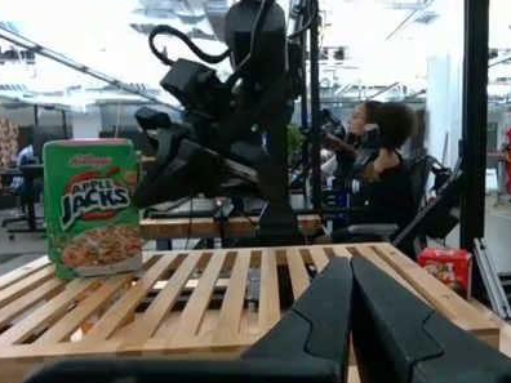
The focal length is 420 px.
Prompt: To place the green box at (x=89, y=169) at the red box at (x=448, y=263), which direction across the image would it travel, left or right?
Response: right

Prompt: In camera depth, does carrying the red box at (x=448, y=263) to the green box at (x=89, y=169) take it farther from the lens or closer to the lens?
Response: closer

Prompt: Tell me if the green box at (x=89, y=169) is up or down from the red box at (x=448, y=263) in this photo.
Response: up

